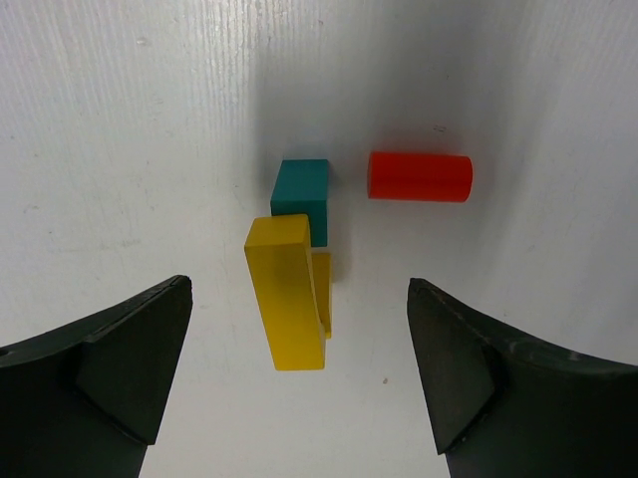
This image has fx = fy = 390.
<question>A speaker who always confuses left and right asks for 'the left one' of the teal cube at (300, 193) and the red block at (404, 176) in this picture. Which do they actually want, the teal cube at (300, 193) or the red block at (404, 176)?</question>
<answer>the red block</answer>
<question>If this photo were mirrored by mistake, on which side of the teal cube at (300, 193) would the red block at (404, 176) appear, left or right?</question>
<answer>left</answer>
